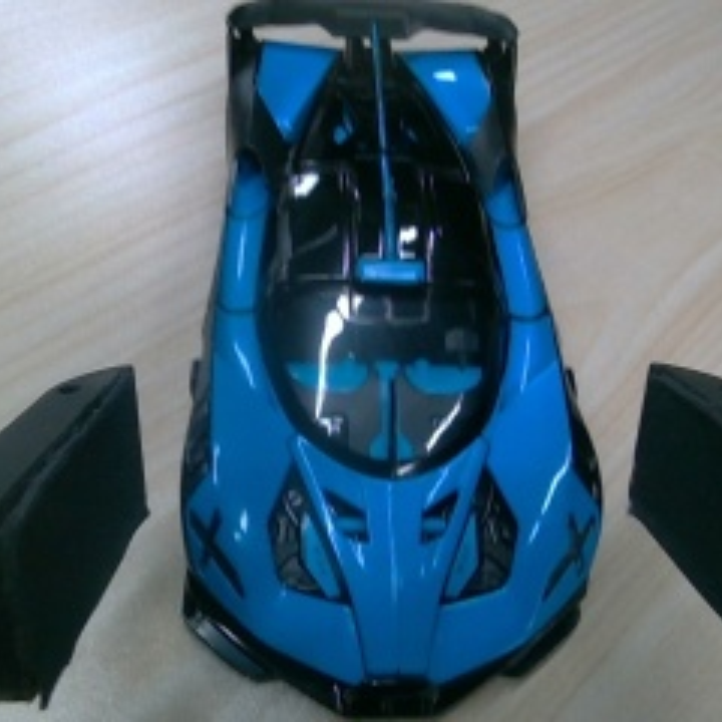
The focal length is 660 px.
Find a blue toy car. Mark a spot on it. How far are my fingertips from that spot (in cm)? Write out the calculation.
Where the fingertips would meet: at (381, 404), depth ≈ 11.4 cm
Blue toy car: at (389, 503), depth ≈ 10.2 cm
Ahead = object depth - fingertip depth = 10.2 - 11.4 = -1.2 cm
Right of the fingertips ≈ 0.0 cm
Down from the fingertips ≈ 1.5 cm
Straight-line distance = sqrt(ahead^2 + right^2 + down^2) = sqrt((-1.2)^2 + 0.0^2 + 1.5^2) = 1.9 cm
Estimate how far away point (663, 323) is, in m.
0.153
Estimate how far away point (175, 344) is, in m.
0.142
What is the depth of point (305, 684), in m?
0.098
